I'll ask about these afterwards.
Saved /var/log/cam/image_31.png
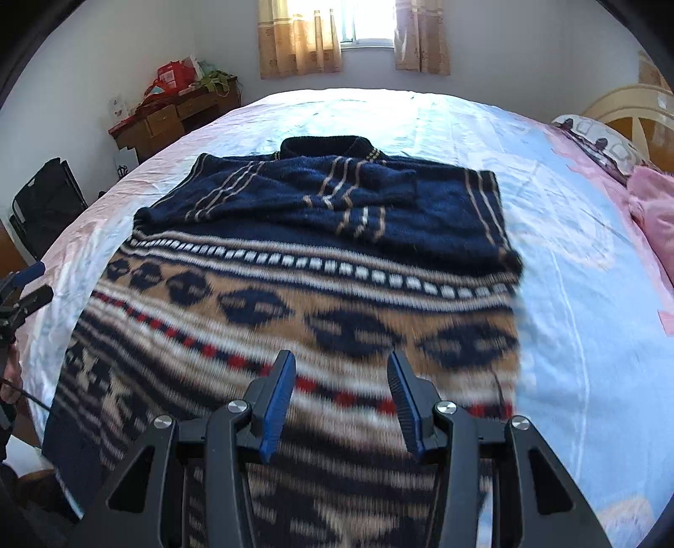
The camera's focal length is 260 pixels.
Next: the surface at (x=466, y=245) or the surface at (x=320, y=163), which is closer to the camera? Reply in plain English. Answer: The surface at (x=466, y=245) is the nearer one.
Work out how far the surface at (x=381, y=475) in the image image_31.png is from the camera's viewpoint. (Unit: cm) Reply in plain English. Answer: Around 11.0cm.
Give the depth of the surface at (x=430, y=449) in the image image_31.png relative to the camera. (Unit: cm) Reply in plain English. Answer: That's 6.1cm.
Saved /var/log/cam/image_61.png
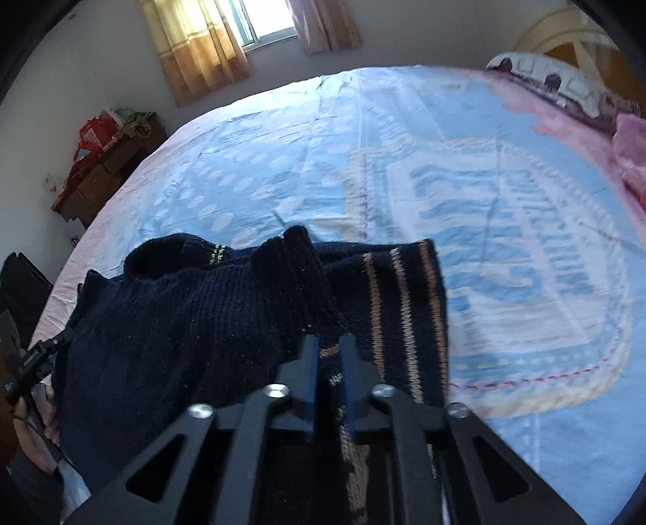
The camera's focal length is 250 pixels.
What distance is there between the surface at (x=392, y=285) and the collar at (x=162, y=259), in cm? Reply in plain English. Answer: Estimated: 20.3cm.
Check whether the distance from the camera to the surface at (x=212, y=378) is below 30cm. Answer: Yes
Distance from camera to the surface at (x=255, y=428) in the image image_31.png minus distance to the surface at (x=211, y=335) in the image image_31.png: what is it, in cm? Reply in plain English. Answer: Depth difference is -10.4cm.
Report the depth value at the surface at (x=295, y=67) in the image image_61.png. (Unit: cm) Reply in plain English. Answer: The depth is 125.1cm.
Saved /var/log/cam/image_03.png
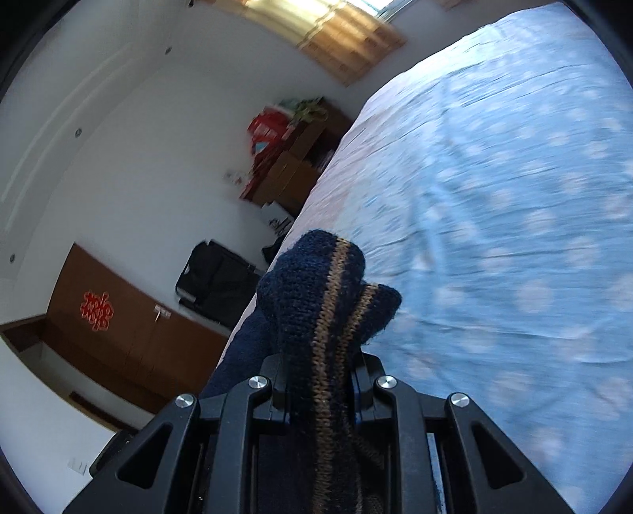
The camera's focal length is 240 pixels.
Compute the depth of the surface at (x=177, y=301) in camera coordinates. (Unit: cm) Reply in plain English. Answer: 176.2cm or so.
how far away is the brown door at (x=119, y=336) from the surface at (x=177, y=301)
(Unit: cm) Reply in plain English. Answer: Close to 62.8cm.
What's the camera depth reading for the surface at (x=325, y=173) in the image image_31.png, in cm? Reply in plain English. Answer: 29.1cm from the camera.
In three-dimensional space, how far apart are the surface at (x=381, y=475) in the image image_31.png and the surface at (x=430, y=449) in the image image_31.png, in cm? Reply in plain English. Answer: approx 7.2cm
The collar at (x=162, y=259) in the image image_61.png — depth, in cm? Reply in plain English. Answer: I'd say 19.7cm.
